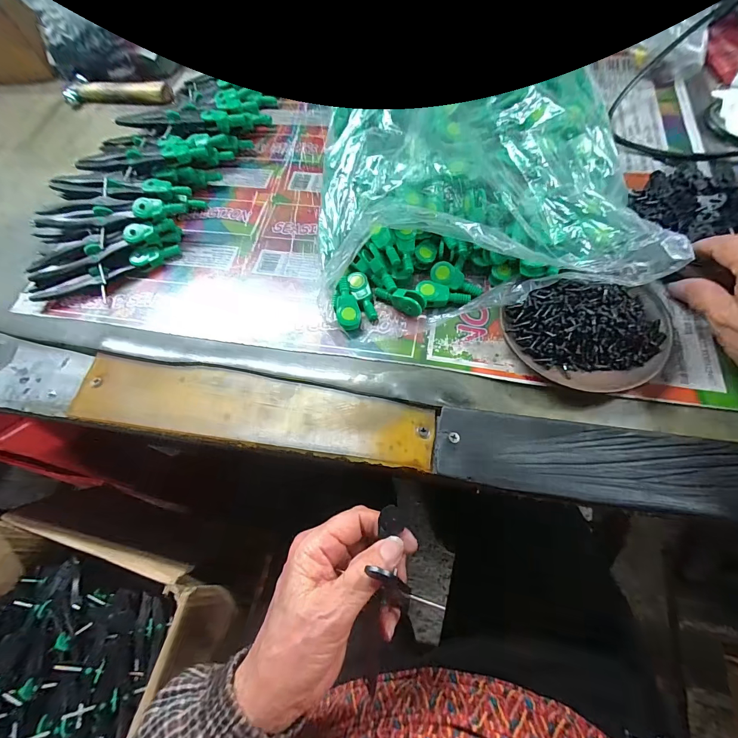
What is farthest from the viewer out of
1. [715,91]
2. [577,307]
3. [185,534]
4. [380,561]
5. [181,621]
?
[185,534]

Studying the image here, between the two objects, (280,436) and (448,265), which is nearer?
(280,436)

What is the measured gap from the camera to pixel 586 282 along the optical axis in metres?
0.26

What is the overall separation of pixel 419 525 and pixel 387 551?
65.8cm

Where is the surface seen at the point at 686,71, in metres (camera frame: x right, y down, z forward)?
(0.355, -0.332, 0.396)

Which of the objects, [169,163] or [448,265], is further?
[169,163]

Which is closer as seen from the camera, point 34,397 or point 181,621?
point 34,397

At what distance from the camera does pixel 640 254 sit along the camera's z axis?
0.22 meters

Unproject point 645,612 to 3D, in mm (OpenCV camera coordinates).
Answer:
(539, 476, 693)

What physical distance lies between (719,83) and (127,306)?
2.202 feet

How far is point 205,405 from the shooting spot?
28.2cm

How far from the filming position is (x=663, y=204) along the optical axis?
0.992ft

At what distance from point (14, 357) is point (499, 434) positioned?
41.3 cm

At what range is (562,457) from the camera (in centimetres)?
22.9

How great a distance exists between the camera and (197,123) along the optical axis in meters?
0.40

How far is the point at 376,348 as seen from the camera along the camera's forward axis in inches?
11.16

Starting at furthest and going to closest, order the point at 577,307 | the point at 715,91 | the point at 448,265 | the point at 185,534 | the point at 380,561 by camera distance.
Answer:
1. the point at 185,534
2. the point at 715,91
3. the point at 448,265
4. the point at 577,307
5. the point at 380,561

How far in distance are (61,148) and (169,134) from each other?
0.18 metres

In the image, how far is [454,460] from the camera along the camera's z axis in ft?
0.77

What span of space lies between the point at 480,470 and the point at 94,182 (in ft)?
1.44

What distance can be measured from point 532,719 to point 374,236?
379 millimetres

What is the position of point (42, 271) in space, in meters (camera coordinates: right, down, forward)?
(-0.311, -0.093, 0.338)

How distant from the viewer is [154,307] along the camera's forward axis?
1.054ft
